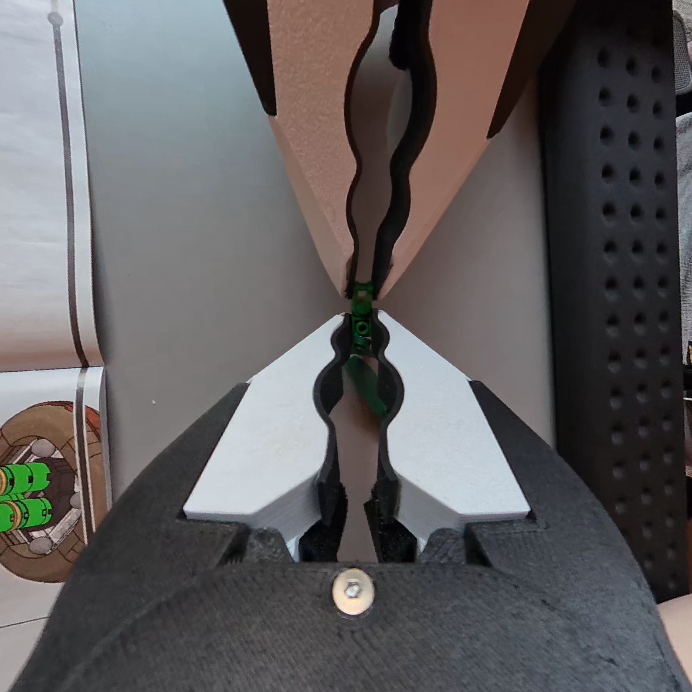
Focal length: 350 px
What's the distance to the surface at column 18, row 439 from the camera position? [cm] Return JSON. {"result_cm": 13.7}
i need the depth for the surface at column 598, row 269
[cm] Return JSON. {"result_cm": 19.5}
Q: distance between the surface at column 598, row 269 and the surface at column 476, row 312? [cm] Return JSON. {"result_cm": 7.4}
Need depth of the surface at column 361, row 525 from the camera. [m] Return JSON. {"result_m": 0.182}
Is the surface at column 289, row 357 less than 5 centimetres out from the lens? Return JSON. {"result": false}
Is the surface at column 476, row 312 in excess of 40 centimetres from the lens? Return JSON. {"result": false}
